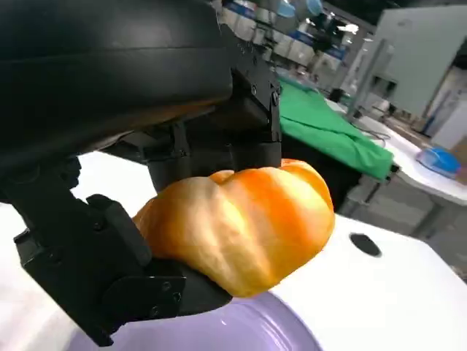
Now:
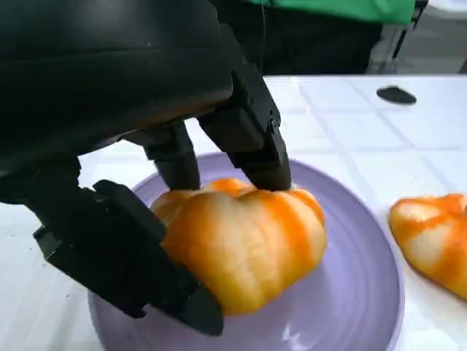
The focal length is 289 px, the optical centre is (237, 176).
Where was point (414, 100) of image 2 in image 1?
[378, 253]
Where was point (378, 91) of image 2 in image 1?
[350, 236]
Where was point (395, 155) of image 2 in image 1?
[357, 306]
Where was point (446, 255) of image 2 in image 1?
out of view
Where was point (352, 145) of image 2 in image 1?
[322, 284]
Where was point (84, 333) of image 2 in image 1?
out of view
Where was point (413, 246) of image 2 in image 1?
out of view
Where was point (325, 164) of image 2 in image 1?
[296, 298]
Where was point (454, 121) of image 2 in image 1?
[409, 284]
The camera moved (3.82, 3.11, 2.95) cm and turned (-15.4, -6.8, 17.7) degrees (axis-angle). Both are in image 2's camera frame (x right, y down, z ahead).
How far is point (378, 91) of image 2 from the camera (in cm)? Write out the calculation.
Same point in image 1: (350, 236)
Lens distortion: small
With the camera's turn undone = (350, 236) rotated by (15.4, 6.8, -17.7) degrees = (393, 115)
Shift in y = 115 - 91 = 24 px
Pixels from centre = 115 - 176 = -61 px
Depth = (focal length × move down - pixels from centre × move ahead) / shift = (289 × 3.11 - (-61) × 2.95) / 24 = (898.79 - (-179.95)) / 24 = 1078.74 / 24 = 44.9 cm
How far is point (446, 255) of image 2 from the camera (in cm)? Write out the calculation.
Same point in image 1: out of view, so can't triangulate
Depth ≈ 18.8 cm
